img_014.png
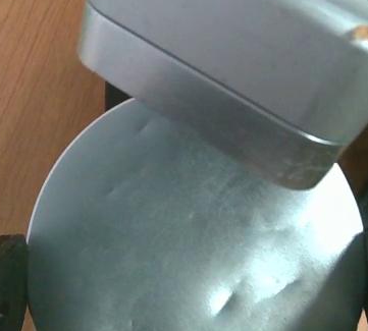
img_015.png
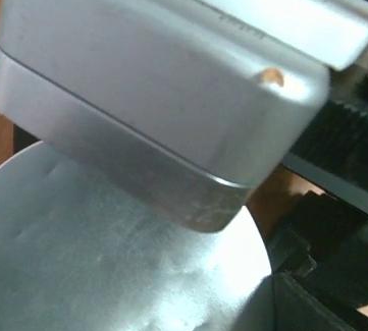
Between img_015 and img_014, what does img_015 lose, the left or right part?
Left.
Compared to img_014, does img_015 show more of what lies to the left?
No.
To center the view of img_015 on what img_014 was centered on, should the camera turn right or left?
Left.
